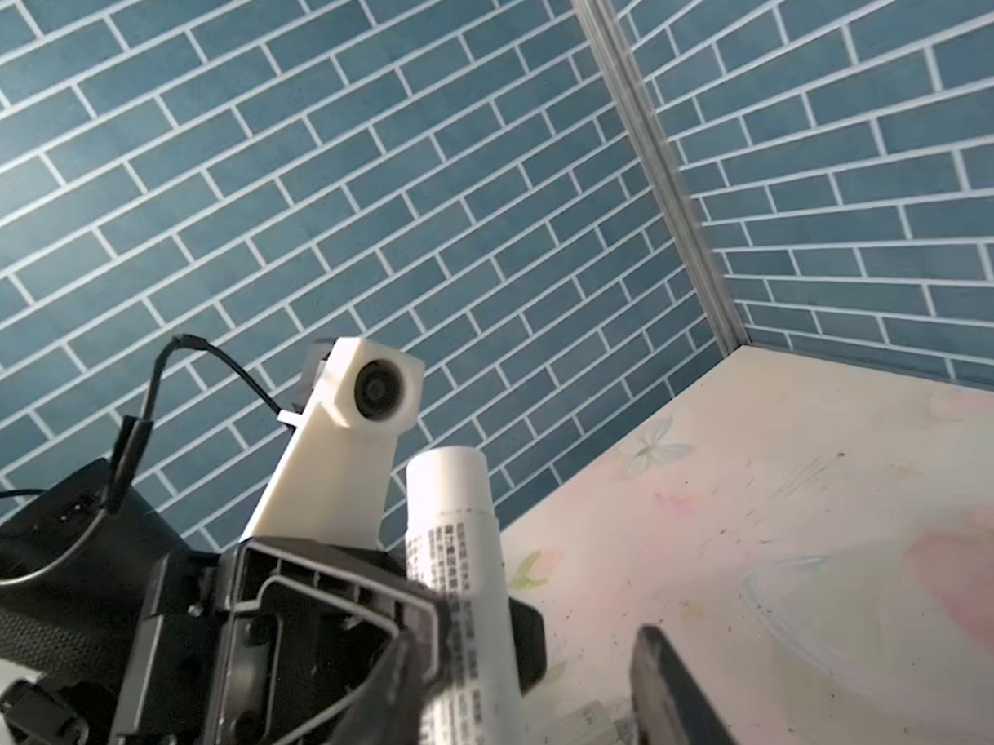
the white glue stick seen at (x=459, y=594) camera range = 13 centimeters
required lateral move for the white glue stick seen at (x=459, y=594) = left
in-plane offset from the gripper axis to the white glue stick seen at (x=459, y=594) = left: 1 centimeter and down: 2 centimeters
